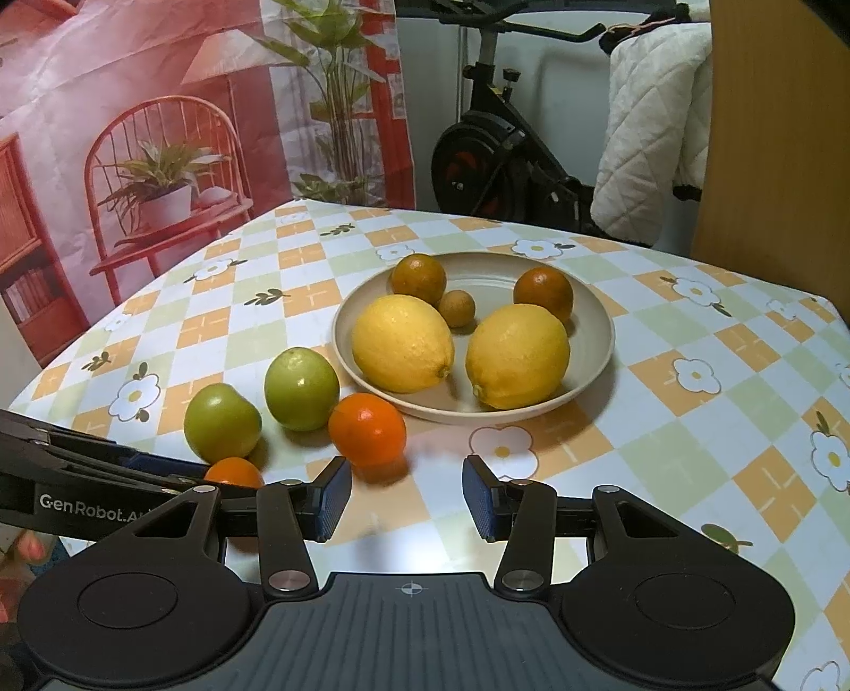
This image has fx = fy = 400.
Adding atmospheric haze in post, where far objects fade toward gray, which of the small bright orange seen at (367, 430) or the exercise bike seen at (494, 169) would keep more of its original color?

The small bright orange

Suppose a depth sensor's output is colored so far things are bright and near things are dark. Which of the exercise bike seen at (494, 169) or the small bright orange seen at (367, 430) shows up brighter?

The exercise bike

